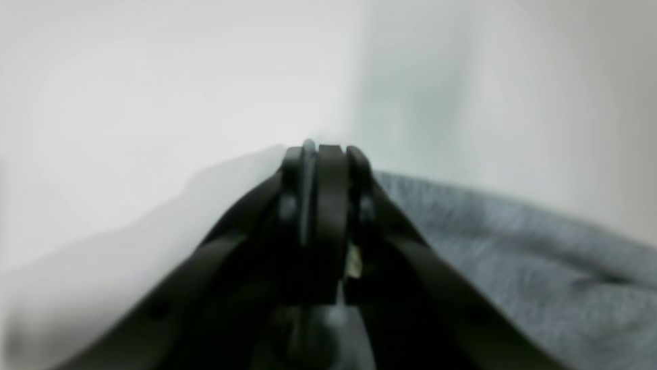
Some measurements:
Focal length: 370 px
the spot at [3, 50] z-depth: 0.100 m.
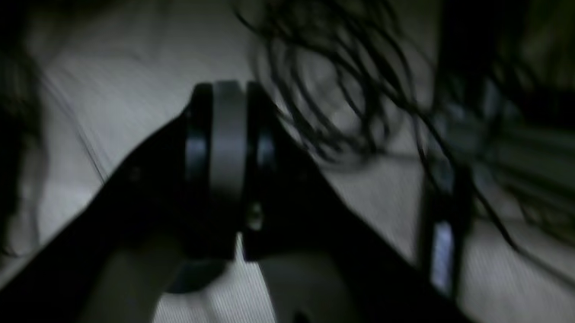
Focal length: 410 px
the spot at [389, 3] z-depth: 0.317 m.
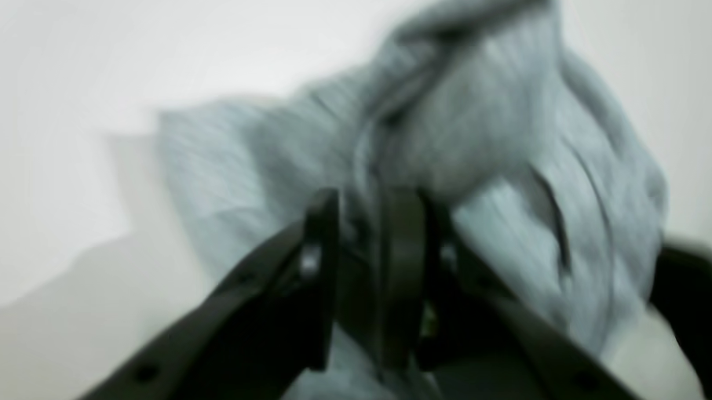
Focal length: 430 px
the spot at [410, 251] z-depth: 0.093 m.
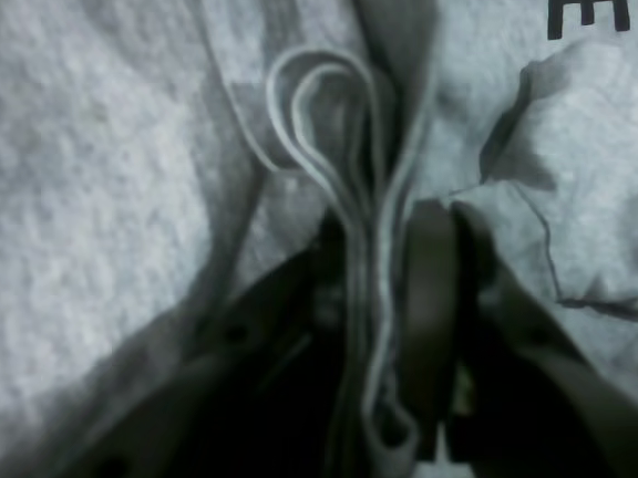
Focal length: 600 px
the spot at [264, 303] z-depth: 0.095 m.
